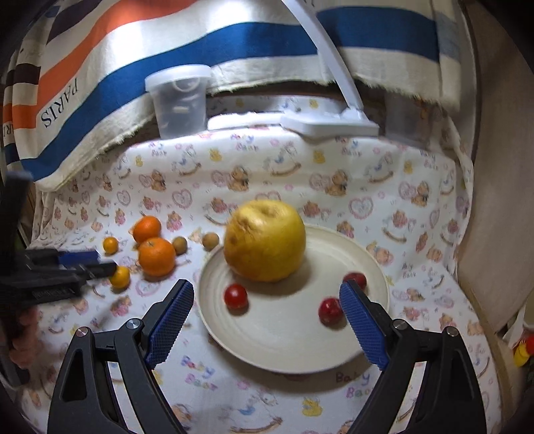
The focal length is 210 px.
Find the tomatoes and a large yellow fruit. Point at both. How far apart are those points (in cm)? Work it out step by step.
Tomatoes: at (236, 295), depth ~ 18.2 cm
Large yellow fruit: at (265, 240), depth ~ 18.2 cm
Offset in the image plane ~ 5.9 cm
Depth offset = 18.2 - 18.2 = 0.0 cm
Straight-line distance = sqrt(offset in the image plane**2 + depth offset**2) = sqrt(5.9**2 + 0.0**2) = 5.9 cm
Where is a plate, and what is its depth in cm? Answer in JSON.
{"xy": [286, 347], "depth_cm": 15.3}
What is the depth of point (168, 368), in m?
0.132
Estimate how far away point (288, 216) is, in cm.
20.3
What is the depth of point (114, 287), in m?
0.204
